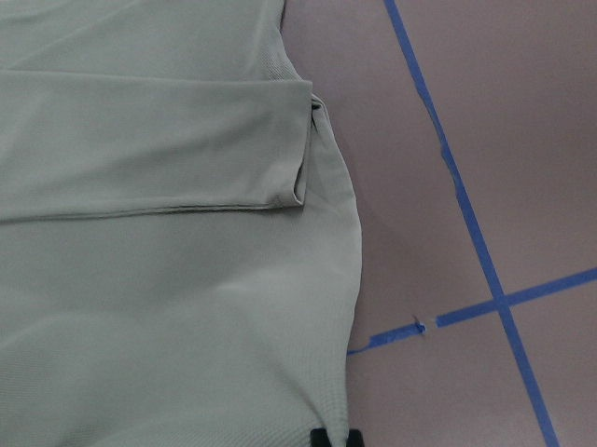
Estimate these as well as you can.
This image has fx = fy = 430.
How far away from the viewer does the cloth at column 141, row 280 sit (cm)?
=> Estimated at 40.2 cm.
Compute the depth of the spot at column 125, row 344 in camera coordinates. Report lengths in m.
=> Roughly 0.391 m from the viewpoint.
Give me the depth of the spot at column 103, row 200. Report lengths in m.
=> Its depth is about 0.416 m.
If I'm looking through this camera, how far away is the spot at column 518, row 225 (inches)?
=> Roughly 15.0 in.
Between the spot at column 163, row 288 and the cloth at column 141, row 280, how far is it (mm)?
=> Best guess: 23 mm.
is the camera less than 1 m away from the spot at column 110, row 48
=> yes
